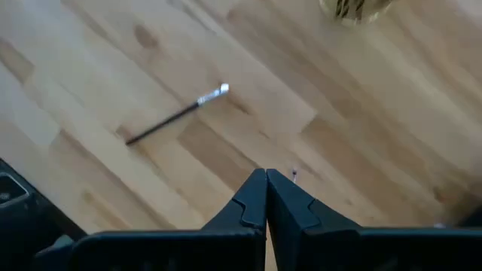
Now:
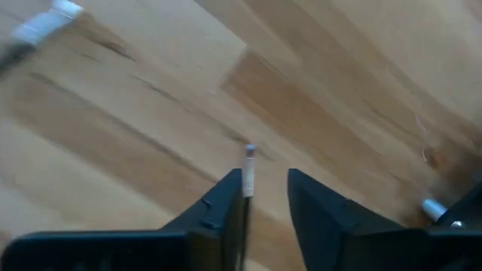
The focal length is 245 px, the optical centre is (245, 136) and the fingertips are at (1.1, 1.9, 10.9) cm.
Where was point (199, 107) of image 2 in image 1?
[284, 145]
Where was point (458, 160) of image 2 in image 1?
[458, 199]
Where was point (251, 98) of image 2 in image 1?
[316, 142]
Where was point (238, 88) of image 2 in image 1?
[308, 136]
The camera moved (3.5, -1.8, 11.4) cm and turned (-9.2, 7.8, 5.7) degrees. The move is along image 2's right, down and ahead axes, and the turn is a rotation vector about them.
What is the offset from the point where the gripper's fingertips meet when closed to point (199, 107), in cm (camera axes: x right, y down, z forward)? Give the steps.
Match in image 1: (284, 145)
Lens distortion: small
Corrected for the turn = (284, 145) rotated by (9.2, -7.8, -5.7) degrees = (249, 103)
Shift in x = 249 - 199 = 50 px
Pixels from centre = 249 - 245 = 4 px
Depth = (focal length * move right - pixels from centre * move ahead) / shift = (245 * 3.5 - 4 * 11.4) / 50 = (857.5 - 45.6) / 50 = 811.9 / 50 = 16.2 cm
Right of the camera = (x - centre x) * depth / focal length = (199 - 245) * 16.2 / 245 = -3.0 cm
Down from the camera = (y - centre y) * depth / focal length = (107 - 136) * 16.2 / 245 = -1.9 cm
From the fingertips = (right, down, depth) - fingertips = (-3.0, -1.9, 16.2) - (1.1, 1.9, 10.9) = (-4.1, -3.8, 5.3) cm
Would closing now pinch that exact spot? no
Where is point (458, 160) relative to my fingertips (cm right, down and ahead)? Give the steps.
Match in image 1: (458, 199)
Lens distortion: small
Corrected for the turn = (458, 199) rotated by (9.2, -7.8, -5.7) degrees = (405, 137)
Shift in x = 405 - 458 = -53 px
Pixels from centre = 405 - 245 = 160 px
Depth = (focal length * move right - pixels from centre * move ahead) / shift = (245 * 3.5 - 160 * 11.4) / (-53) = (857.5 - 1824) / (-53) = -966.5 / (-53) = 18.2 cm
Right of the camera: about 16.0 cm
Down from the camera: about 1.8 cm
From the fingertips = (right, down, depth) - fingertips = (16.0, 1.8, 18.2) - (1.1, 1.9, 10.9) = (14.9, -0.1, 7.3) cm
Would closing now pinch that exact spot? no
